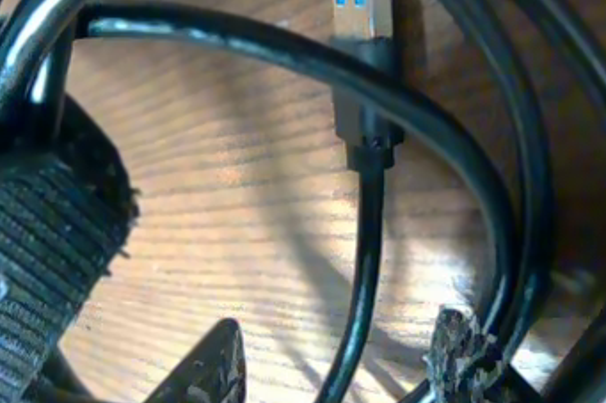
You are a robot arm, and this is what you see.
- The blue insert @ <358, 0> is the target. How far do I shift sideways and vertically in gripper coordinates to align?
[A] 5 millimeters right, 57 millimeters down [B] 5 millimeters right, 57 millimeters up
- [B]
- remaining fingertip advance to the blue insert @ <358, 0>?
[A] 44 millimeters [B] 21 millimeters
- [B]
